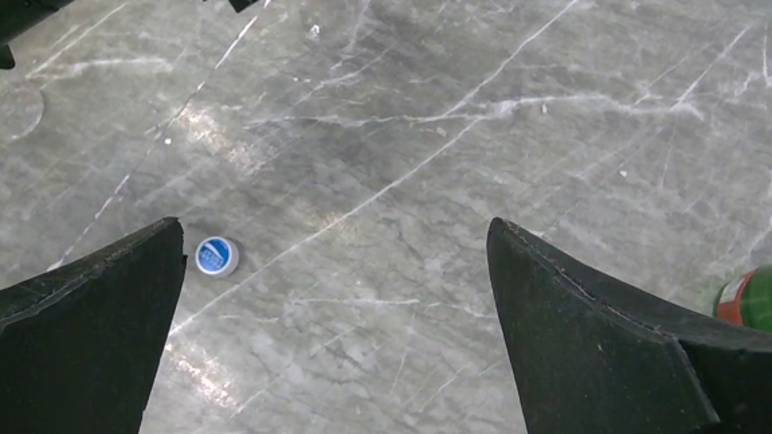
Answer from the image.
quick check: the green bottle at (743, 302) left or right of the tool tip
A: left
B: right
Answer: B
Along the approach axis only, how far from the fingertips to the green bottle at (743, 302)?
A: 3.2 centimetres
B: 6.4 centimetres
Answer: B
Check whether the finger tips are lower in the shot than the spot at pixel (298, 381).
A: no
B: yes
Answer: A
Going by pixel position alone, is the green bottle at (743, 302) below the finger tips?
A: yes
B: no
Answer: A
